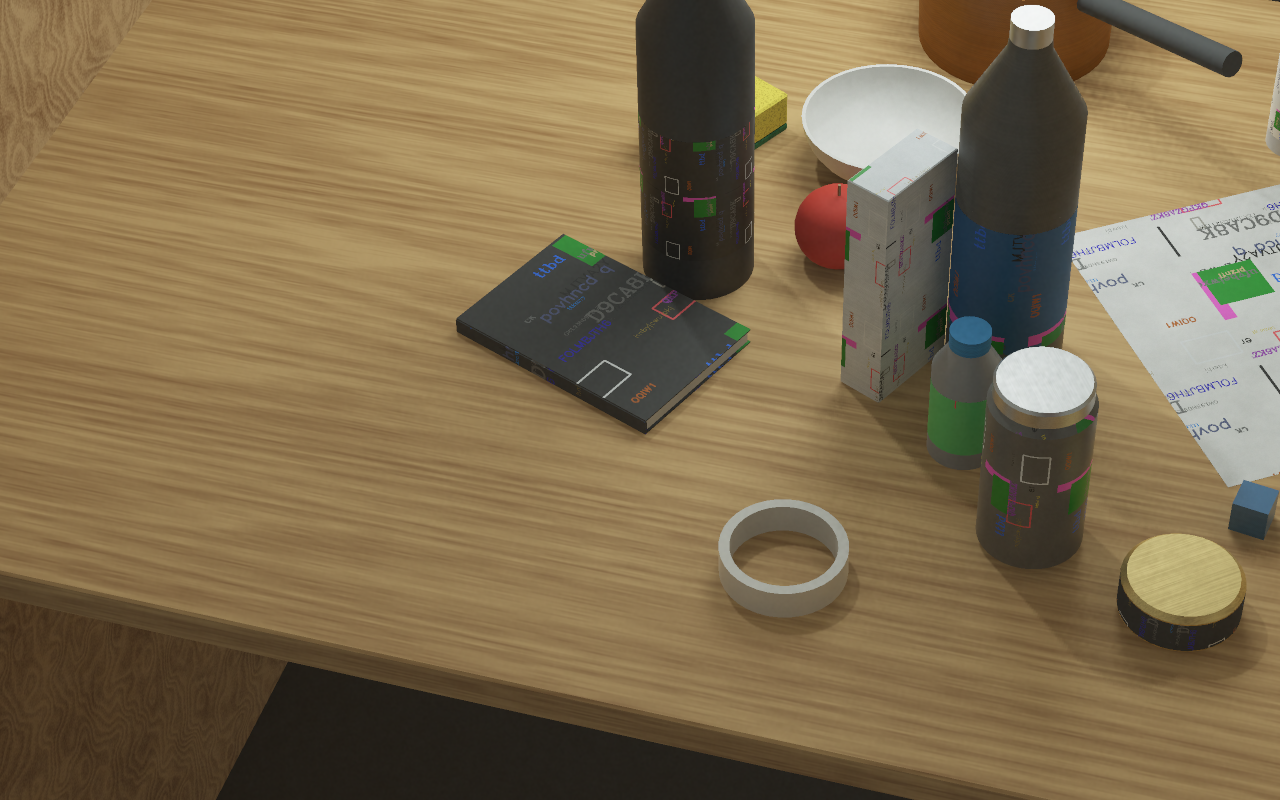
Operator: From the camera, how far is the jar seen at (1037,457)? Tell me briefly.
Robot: Maybe 1.83 m.
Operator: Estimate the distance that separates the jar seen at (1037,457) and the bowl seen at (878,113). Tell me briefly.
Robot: 0.53 m or so.
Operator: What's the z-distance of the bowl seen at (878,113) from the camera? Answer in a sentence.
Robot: It's about 2.28 m away.
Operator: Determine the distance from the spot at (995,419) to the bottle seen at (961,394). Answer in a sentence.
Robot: It's about 0.10 m.
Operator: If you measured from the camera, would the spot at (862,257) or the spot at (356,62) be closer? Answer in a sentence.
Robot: The nearer one is the spot at (862,257).
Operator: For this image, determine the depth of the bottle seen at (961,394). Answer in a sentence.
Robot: That's 1.94 m.
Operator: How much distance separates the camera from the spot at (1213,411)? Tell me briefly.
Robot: Depth: 2.03 m.
